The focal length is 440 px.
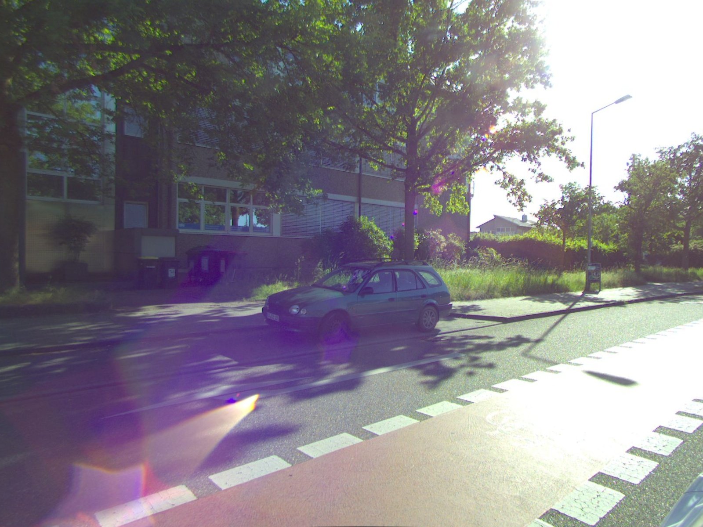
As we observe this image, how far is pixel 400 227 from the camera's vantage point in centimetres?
2273

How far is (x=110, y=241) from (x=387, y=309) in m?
13.6

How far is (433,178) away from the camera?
15.7 m

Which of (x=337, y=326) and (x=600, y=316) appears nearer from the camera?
(x=337, y=326)

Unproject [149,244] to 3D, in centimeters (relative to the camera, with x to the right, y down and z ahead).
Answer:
(-693, -64, 1520)

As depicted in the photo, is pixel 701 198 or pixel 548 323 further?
pixel 701 198

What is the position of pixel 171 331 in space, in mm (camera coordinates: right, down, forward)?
(-3230, 1181, 7967)

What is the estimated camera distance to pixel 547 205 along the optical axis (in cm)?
2397

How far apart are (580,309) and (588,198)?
11.2 meters

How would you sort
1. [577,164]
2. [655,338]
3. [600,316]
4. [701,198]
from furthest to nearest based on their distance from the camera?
[701,198] > [577,164] > [600,316] > [655,338]

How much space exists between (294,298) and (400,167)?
10.4m

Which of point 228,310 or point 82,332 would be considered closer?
point 82,332

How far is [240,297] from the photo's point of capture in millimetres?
12406

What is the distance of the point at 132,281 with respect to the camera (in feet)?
48.6

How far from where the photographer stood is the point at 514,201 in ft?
62.2

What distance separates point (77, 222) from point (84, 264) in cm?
134

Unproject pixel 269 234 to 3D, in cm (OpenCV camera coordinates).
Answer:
(-403, -138, 2176)

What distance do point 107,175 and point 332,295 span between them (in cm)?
1135

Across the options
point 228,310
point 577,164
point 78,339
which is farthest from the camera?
point 577,164

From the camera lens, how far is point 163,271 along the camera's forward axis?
594 inches

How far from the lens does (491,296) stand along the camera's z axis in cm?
1546

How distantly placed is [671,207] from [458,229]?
51.4 ft

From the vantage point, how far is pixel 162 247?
15.5m
